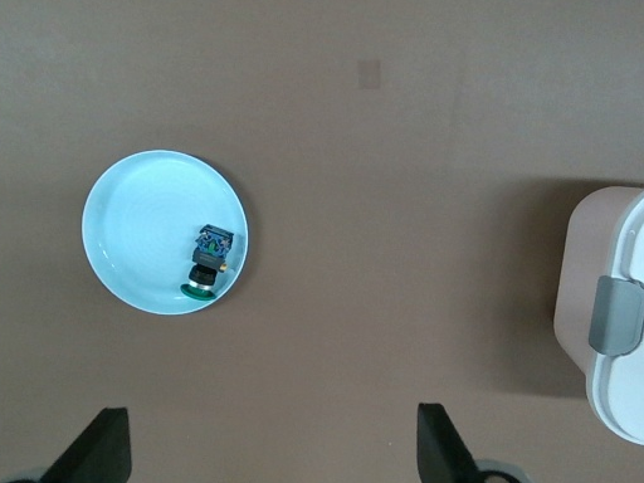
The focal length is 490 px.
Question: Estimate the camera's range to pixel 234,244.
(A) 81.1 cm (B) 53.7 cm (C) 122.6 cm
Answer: (B) 53.7 cm

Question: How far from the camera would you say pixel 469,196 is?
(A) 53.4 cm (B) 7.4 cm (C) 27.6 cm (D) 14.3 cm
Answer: (A) 53.4 cm

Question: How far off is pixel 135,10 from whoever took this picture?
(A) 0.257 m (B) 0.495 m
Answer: (B) 0.495 m

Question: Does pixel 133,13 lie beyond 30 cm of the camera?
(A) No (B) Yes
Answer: (B) Yes

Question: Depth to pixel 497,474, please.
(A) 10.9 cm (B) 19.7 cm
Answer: (A) 10.9 cm

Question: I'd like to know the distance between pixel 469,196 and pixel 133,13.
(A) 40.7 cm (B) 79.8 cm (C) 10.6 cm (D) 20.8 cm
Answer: (A) 40.7 cm

